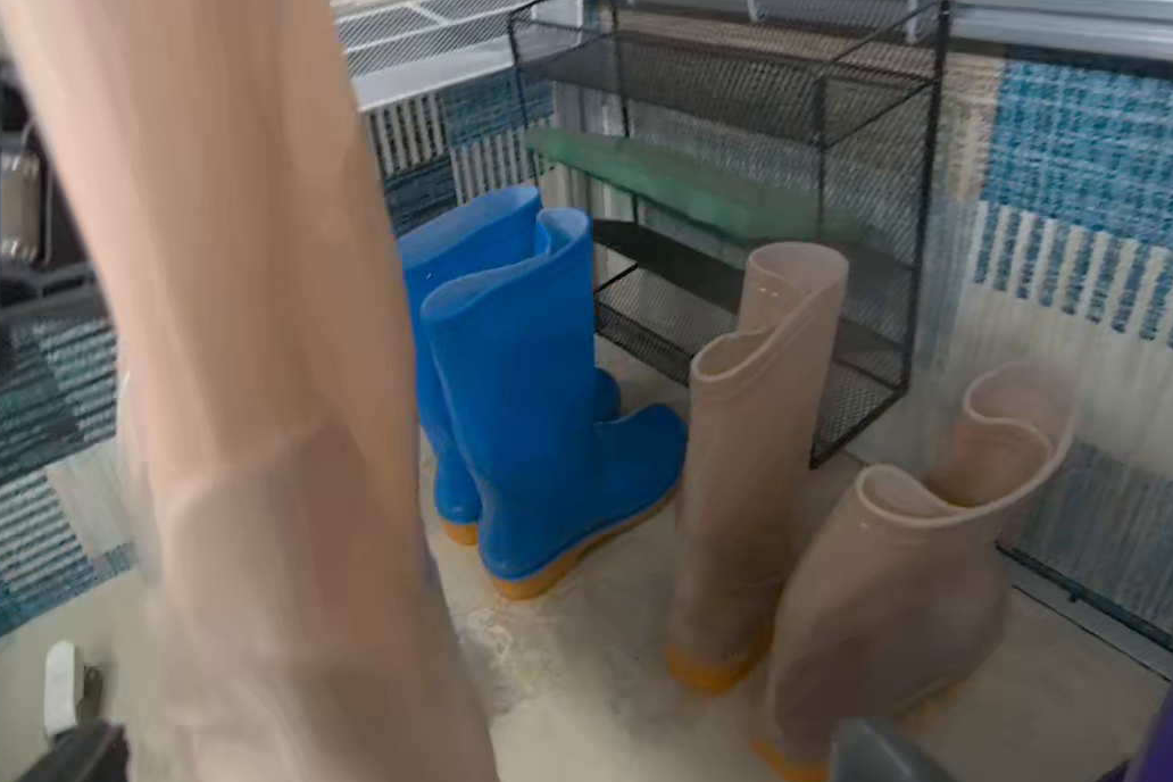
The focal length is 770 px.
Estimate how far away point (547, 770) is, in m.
0.521
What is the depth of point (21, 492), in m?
0.706
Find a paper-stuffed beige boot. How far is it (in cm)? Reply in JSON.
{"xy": [762, 368], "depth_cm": 41.0}
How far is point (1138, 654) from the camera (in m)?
0.536
